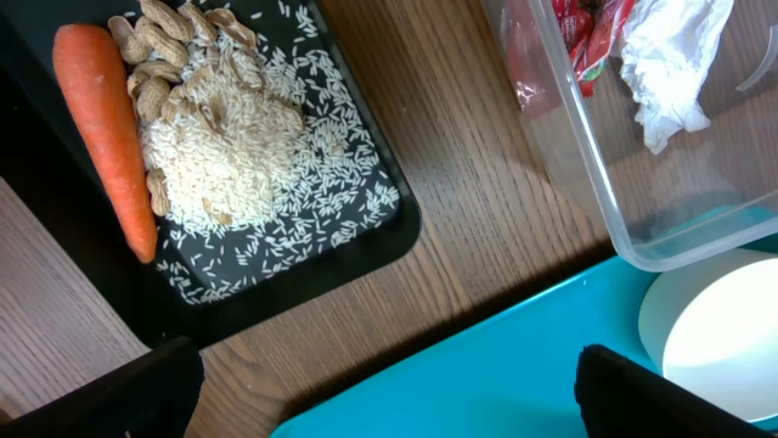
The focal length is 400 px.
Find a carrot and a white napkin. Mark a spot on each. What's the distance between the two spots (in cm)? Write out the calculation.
Carrot: pixel (88, 59), depth ~ 19.7 cm
White napkin: pixel (674, 28), depth ~ 20.3 cm
Gap across the image ~ 30.0 cm
Depth gap = 20.3 - 19.7 = 0.6 cm
Total distance = sqrt(gap across the image**2 + depth gap**2) = sqrt(30.0**2 + 0.6**2) = 30.0 cm
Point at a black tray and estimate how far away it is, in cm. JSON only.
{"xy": [46, 169], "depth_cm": 22.4}
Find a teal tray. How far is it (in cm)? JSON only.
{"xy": [484, 387], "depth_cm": 30.5}
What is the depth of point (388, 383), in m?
0.301
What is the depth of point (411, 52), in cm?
22.9
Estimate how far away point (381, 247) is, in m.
0.252
